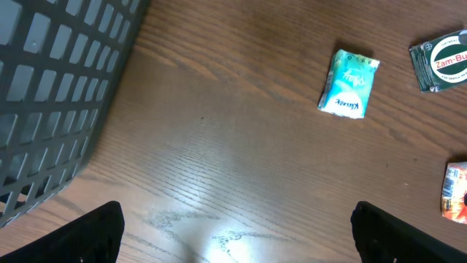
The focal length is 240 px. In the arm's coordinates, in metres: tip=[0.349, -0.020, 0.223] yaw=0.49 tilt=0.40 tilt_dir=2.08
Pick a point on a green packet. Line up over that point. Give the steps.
Green packet: pixel (438, 55)
Spot straight below the gripper: (236, 146)
Error right in the image ≈ 0.246 m
Error up in the image ≈ 0.117 m
Image right, in the arm's axes = (cos(yaw), sin(yaw)) = (cos(0.49), sin(0.49)) = (0.882, 0.471)
Image up, in the arm's axes = (-sin(yaw), cos(yaw)) = (-0.471, 0.882)
Move = error right × image right + error up × image up = 0.246 × (0.882, 0.471) + 0.117 × (-0.471, 0.882) = (0.162, 0.219) m
New position = tip + move = (0.349, -0.020) + (0.162, 0.219) = (0.511, 0.199) m
Distance to move = √(0.162² + 0.219²) = 0.272 m
Lined up before the move (within 0.02 m)? 0.272 ≥ 0.02, so no
